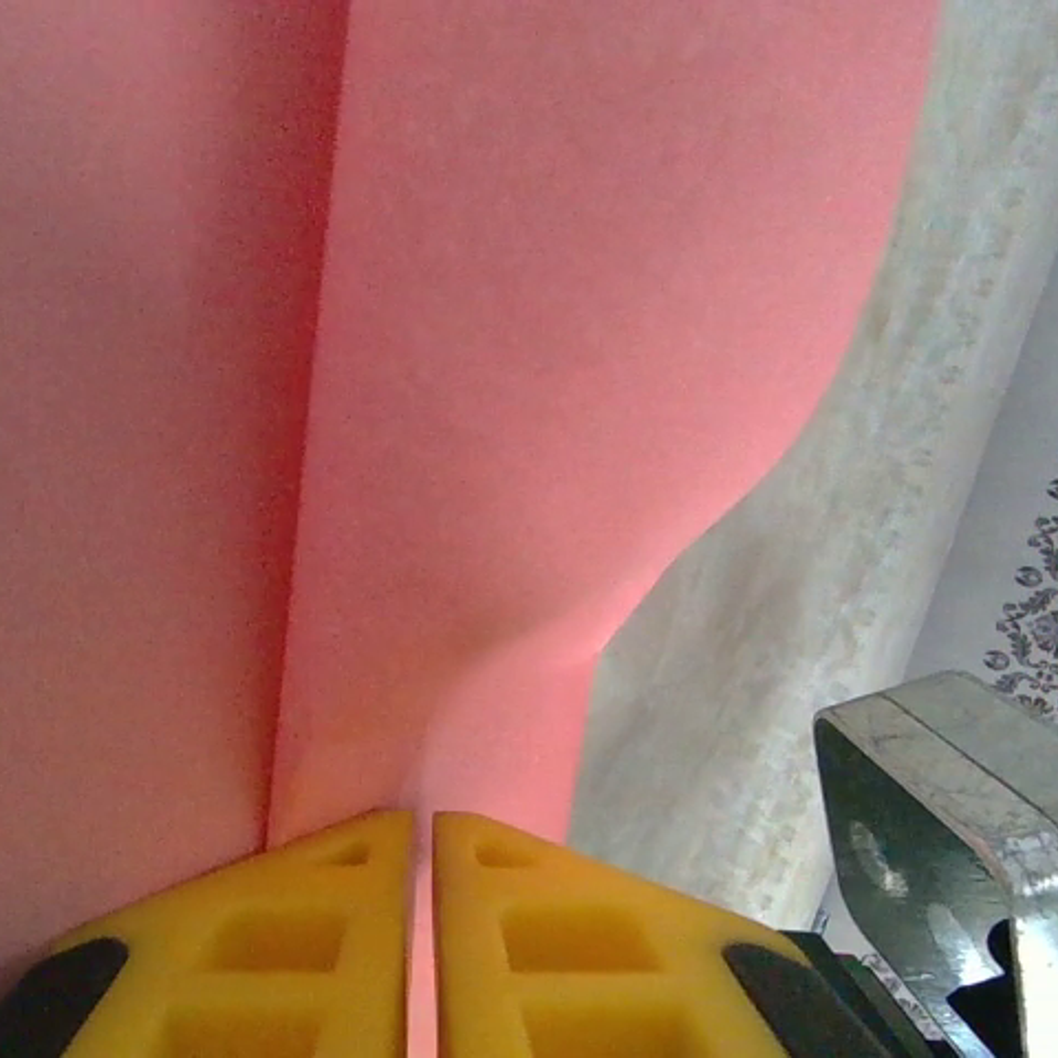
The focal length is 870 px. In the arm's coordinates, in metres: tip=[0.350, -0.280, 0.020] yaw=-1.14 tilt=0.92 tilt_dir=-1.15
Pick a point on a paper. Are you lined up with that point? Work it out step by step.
Paper: at (585, 329)
Spot straight below the gripper: (381, 828)
Error right in the picture ≈ 0.033 m
Error up in the picture ≈ 0.050 m
Picture right, in the arm's axes = (cos(yaw), sin(yaw)) = (cos(-1.14), sin(-1.14)) = (0.418, -0.909)
Picture up, in the arm's axes = (-sin(yaw), cos(yaw)) = (0.909, 0.418)
Move = error right * picture right + error up * picture up = 0.033 * (0.418, -0.909) + 0.050 * (0.909, 0.418) = (0.059, -0.009) m
Target = tip + move = (0.350, -0.280) + (0.059, -0.009) = (0.409, -0.289) m
Length of the move = sqrt(0.059^2 + (-0.009)^2) = 0.060 m
Lined up (within 0.02 m)? 0.060 >= 0.02, so no
